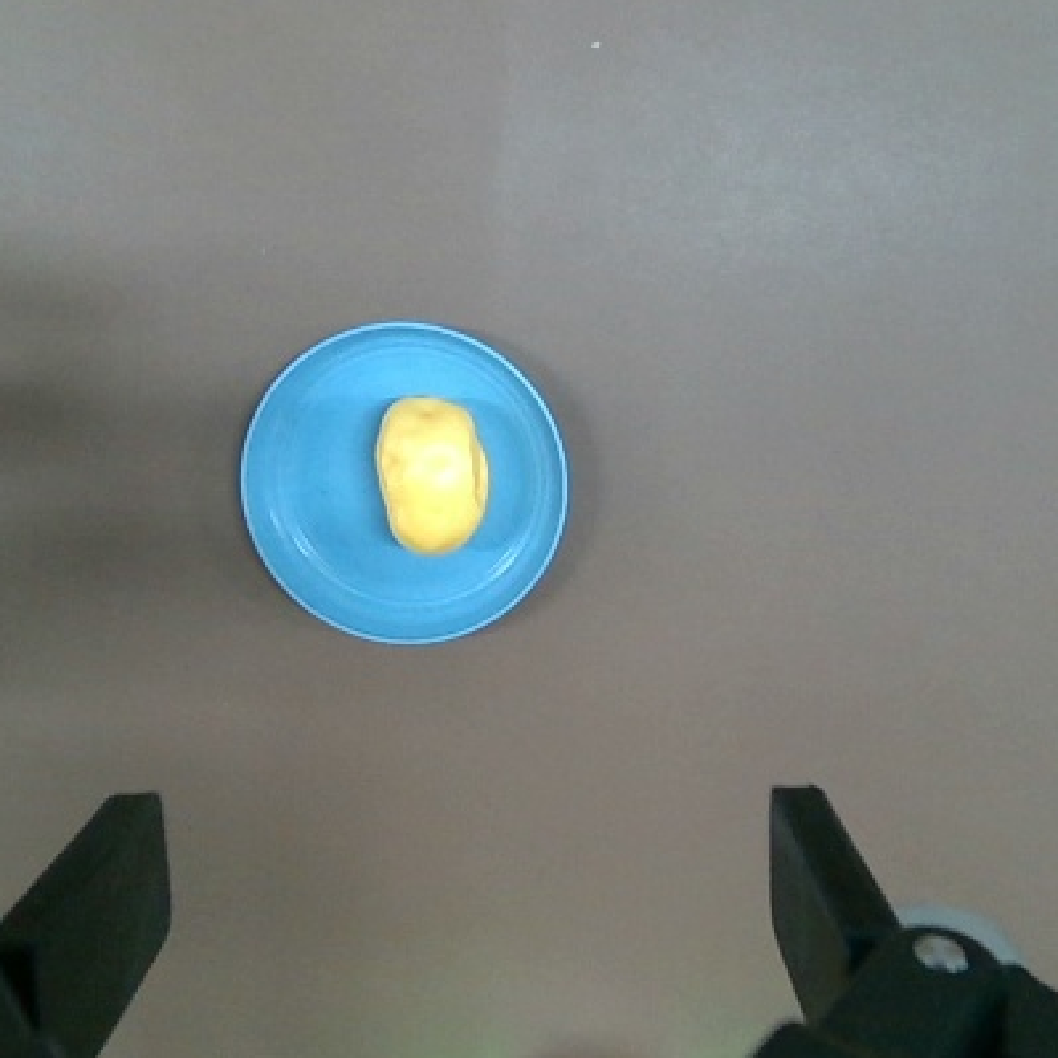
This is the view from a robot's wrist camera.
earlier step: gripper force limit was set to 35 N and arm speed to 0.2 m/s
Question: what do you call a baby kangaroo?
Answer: a joey

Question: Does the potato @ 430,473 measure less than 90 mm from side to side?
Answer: Yes.

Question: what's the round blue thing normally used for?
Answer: serving food

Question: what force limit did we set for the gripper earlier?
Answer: the gripper force limit was set to 35 N.

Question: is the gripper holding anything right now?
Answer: no, nothing

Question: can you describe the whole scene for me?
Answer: a shallow blue plate sits on a plain grey-brown surface with a lumpy yellow item on it that looks like a potato. two dark gripper fingers are spread open at the bottom corners. part of something pale and rounded peeks out from behind the right one.

